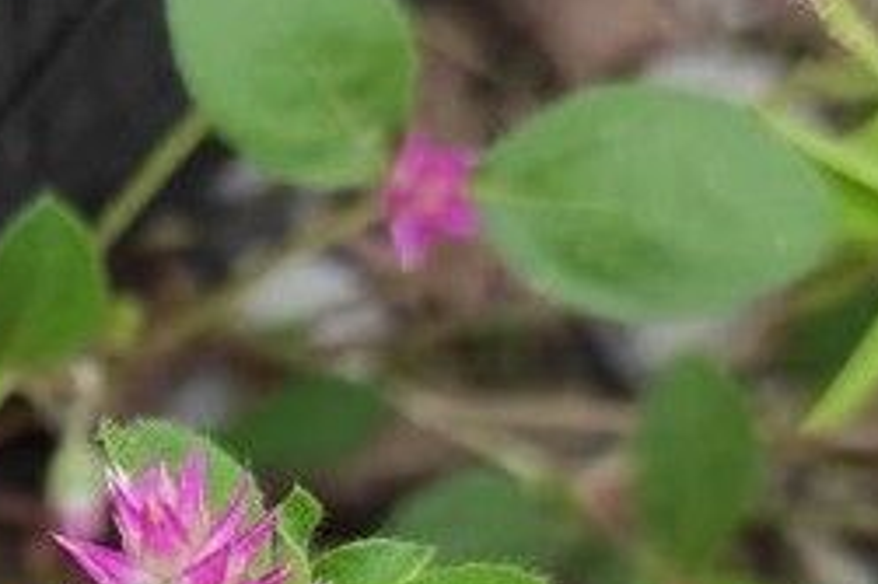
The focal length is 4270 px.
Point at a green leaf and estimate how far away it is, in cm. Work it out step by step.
Position in the image: (652, 204)
Endpoints: (477, 190), (834, 218)
Size in pixels = sqrt((834 - 477)^2 + (218 - 190)^2) = 358 px
Real size: about 2.5 cm
Distance from the camera = focal length * real size / size in pixels = 4270 * 2.5 / 358 = 29.8 cm
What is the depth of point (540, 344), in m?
0.39
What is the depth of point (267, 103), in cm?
30.5
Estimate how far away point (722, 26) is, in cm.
40.1
